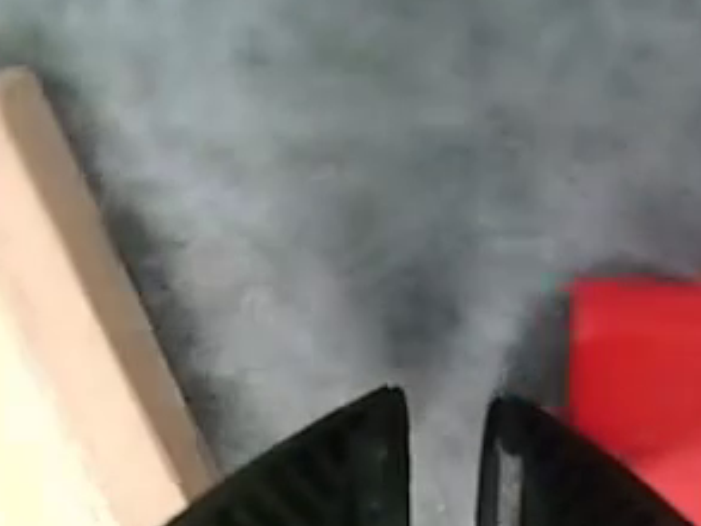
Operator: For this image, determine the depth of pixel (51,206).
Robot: Approximately 11.4 cm.
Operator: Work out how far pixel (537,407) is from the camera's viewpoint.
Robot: Approximately 12.2 cm.
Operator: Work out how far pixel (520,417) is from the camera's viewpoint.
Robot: Approximately 12.0 cm.
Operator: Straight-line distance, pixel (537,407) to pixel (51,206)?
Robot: Approximately 5.7 cm.
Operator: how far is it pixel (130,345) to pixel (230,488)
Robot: Approximately 2.3 cm.
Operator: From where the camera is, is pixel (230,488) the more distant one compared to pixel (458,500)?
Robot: No.
